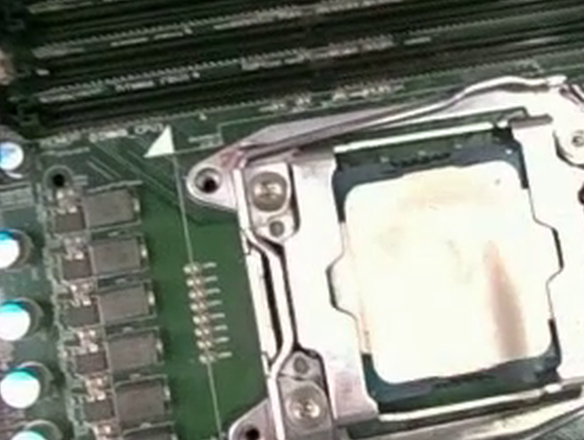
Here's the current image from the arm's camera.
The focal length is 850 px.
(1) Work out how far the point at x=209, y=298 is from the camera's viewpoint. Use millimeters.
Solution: Around 187 millimeters.
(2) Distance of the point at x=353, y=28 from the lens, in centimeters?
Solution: About 19.0 centimeters from the camera.
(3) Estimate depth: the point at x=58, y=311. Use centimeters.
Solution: The point at x=58, y=311 sits about 18.6 centimeters away.
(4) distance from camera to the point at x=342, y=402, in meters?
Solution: It's roughly 0.181 meters from the lens.
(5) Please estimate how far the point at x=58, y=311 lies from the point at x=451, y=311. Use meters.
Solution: I get 0.085 meters.
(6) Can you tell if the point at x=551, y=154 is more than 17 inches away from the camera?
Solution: No.
